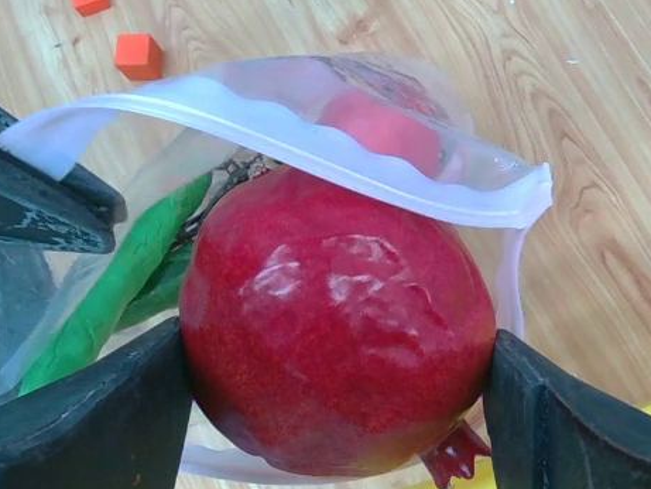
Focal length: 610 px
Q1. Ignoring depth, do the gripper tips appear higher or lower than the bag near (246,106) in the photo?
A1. Lower.

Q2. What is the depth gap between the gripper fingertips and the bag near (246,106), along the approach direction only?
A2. 0.9 inches.

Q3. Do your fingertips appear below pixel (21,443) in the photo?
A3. No.

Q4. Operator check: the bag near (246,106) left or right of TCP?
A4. Left.

